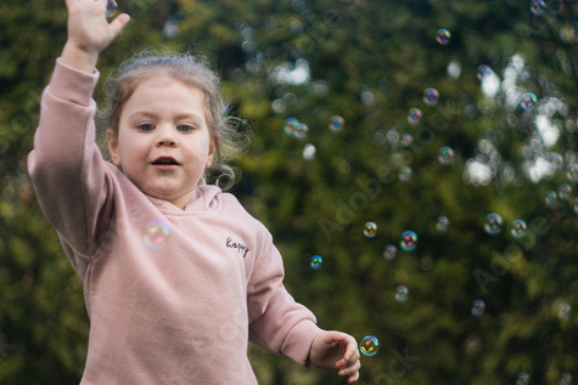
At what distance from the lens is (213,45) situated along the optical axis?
18.6 feet

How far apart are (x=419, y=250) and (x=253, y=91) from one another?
4.88 ft

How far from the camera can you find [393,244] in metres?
5.29

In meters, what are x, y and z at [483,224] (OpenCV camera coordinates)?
(1.17, 0.19, 5.13)

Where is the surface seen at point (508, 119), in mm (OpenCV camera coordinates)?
(1319, -440, 5158)

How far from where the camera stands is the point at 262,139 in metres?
5.56

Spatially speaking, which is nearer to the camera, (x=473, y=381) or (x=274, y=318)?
(x=274, y=318)

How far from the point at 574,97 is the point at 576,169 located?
1.40 feet

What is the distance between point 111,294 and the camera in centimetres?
186

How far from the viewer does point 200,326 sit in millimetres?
1859

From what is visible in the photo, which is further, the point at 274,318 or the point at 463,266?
the point at 463,266

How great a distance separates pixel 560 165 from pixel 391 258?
1.14 m

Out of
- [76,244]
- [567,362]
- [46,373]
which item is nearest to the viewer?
[76,244]

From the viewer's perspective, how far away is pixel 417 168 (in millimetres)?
5271

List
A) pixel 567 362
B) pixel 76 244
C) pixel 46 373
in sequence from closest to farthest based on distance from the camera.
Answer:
pixel 76 244
pixel 567 362
pixel 46 373

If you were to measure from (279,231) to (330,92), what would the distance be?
0.96m

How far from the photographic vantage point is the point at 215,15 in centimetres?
569

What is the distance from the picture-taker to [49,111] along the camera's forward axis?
5.63 feet

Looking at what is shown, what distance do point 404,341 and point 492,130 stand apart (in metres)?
1.41

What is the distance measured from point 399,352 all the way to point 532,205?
1.21 m

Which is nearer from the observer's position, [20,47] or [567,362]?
[567,362]

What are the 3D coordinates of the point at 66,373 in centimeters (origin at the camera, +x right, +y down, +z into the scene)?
(-159, 130, 593)

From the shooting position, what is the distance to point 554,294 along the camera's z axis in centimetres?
507
